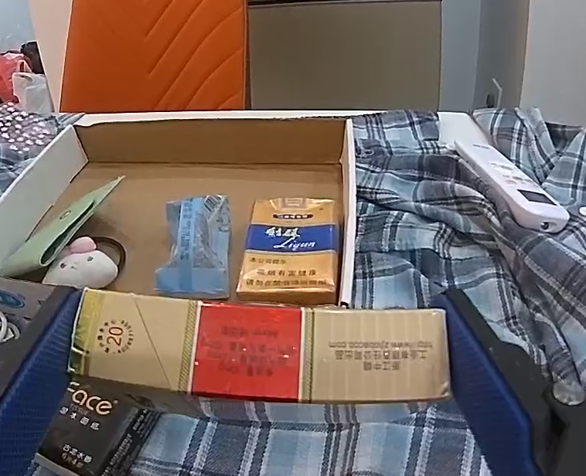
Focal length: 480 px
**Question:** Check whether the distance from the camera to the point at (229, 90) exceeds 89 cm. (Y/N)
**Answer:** N.

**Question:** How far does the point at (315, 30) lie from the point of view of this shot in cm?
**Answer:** 100.5 cm.

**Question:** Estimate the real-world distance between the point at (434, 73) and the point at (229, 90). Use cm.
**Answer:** 64.0 cm.

